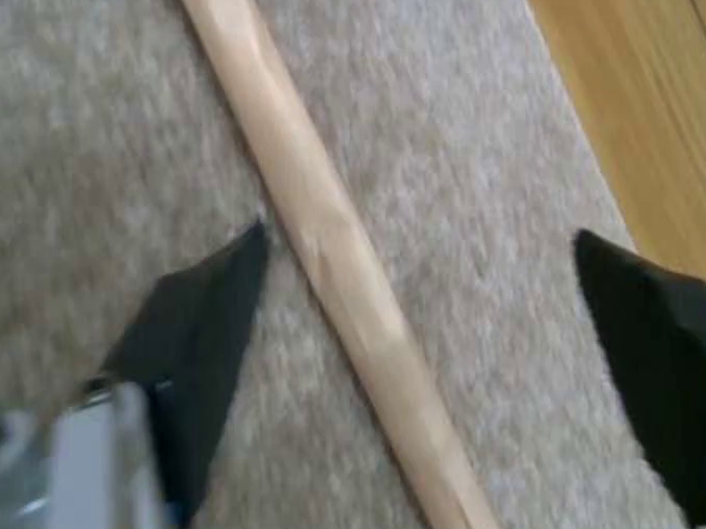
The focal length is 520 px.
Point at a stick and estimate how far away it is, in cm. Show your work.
Pixel: (323, 234)
Opposite edges: (295, 256), (361, 225)
Span in the image = √((361 - 295)² + (256 - 225)²) = 73 px
Actual span ≈ 1.8 cm
Distance = focal length · actual span / span in the image = 520 · 1.8 / 73 = 12.8 cm
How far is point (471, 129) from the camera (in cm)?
22.8
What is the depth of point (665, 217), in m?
0.315
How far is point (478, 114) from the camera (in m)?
0.238
